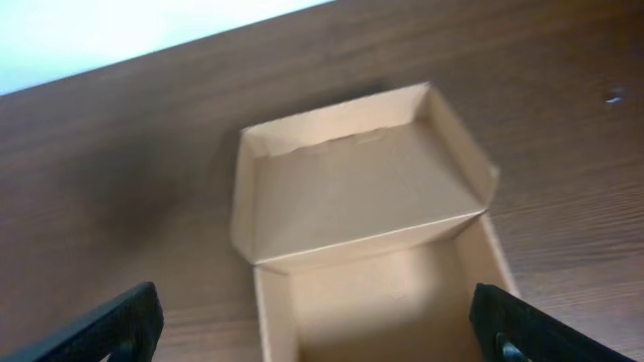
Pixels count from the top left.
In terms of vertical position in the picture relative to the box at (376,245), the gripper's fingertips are further down.
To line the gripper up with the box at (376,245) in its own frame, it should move 5.3 cm right and 11.1 cm down.
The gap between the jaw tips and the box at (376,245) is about 21.8 cm.
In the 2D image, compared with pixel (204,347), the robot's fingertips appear higher.
